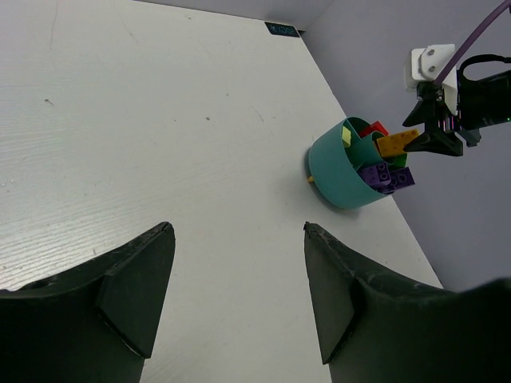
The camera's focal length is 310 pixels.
In the photo, does the teal bowl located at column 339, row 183 appear to the left of the hand? Answer yes or no.
Answer: No.
Is the teal bowl beyond where the jaws end up after a 16cm advance along their pointing direction? Answer yes or no.
Answer: Yes.
